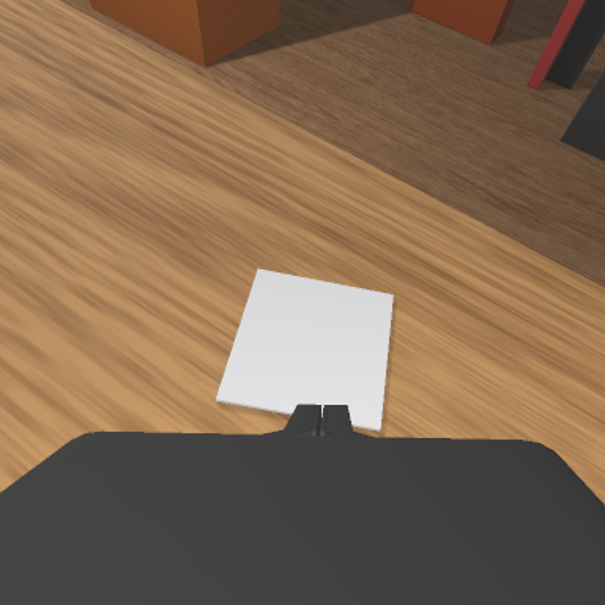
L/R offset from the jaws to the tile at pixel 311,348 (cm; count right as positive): -1.3
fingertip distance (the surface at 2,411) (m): 0.170
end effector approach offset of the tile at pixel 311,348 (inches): 3.6
